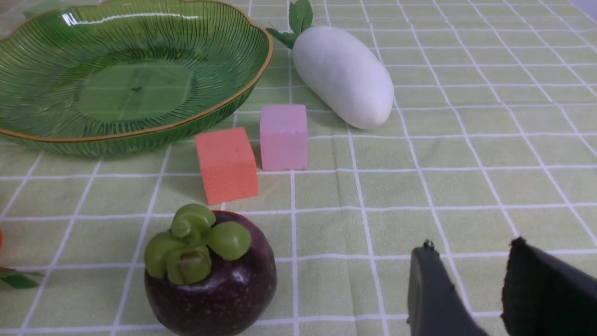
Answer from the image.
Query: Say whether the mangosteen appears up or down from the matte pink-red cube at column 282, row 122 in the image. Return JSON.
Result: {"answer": "down"}
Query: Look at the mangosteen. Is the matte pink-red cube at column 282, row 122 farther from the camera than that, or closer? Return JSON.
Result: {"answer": "farther"}
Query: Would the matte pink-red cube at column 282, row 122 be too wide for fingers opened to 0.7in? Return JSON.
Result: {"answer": true}
